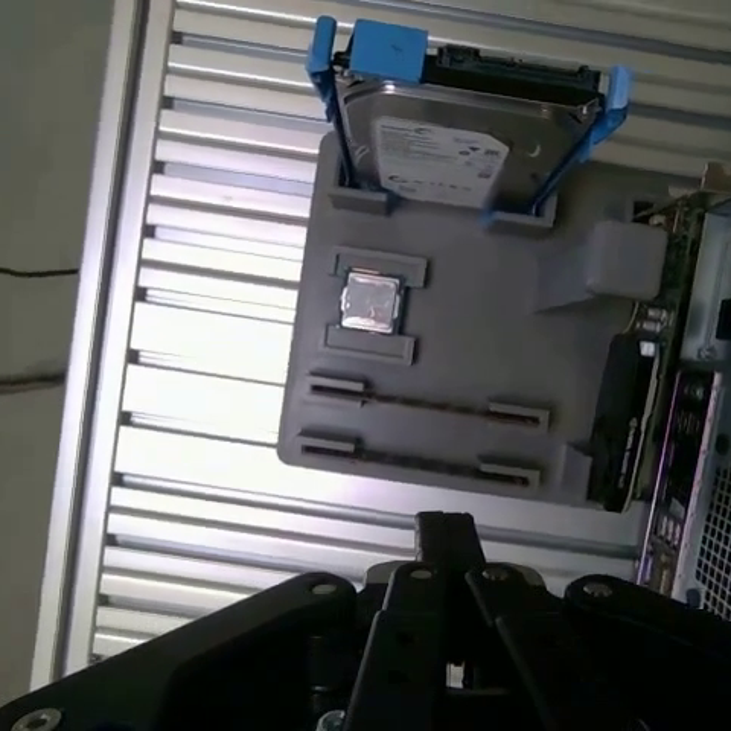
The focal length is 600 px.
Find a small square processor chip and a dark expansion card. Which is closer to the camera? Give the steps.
Small square processor chip: pixel (372, 299), depth ≈ 35.4 cm
Dark expansion card: pixel (622, 419), depth ≈ 30.6 cm
Depths: 30.6 < 35.4
Answer: dark expansion card
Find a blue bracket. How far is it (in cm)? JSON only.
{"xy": [389, 52], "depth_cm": 21.2}
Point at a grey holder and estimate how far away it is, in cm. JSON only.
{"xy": [492, 337], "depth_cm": 36.6}
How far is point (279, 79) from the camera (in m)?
0.366
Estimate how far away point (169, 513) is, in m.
0.378
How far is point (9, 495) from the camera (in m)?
1.163
